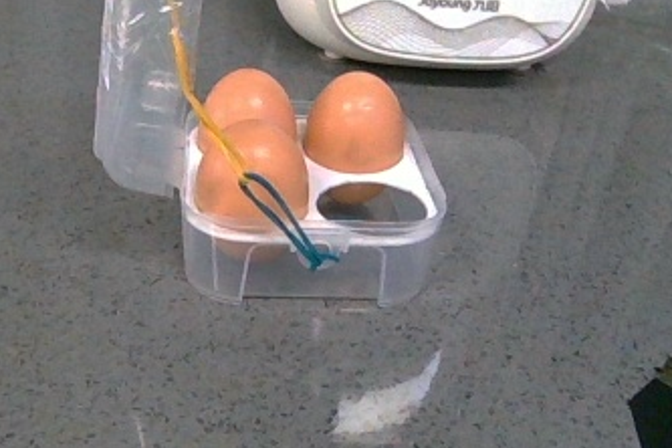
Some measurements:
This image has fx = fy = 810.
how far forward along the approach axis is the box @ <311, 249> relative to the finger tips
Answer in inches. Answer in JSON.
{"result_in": 6.5}

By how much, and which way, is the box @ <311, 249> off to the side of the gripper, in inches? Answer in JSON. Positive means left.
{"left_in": -0.7}

